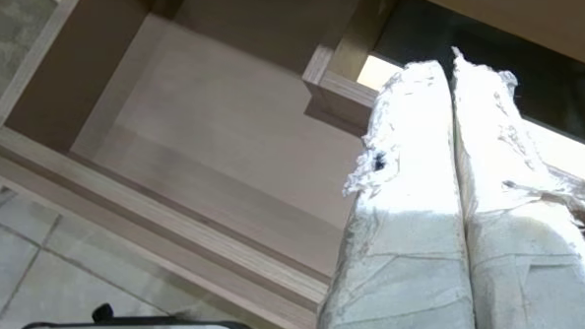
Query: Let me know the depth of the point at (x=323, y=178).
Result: Depth: 68 cm.
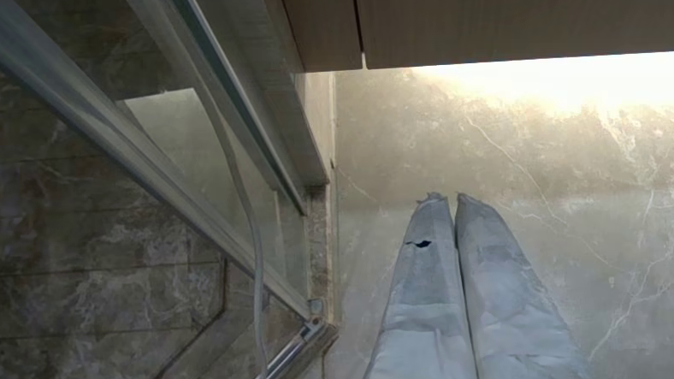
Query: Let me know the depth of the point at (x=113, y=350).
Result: Depth: 68 cm.
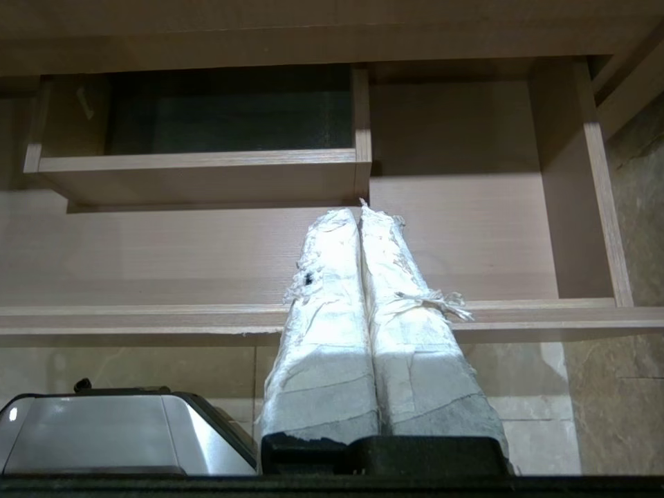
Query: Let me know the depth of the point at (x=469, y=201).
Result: Depth: 62 cm.
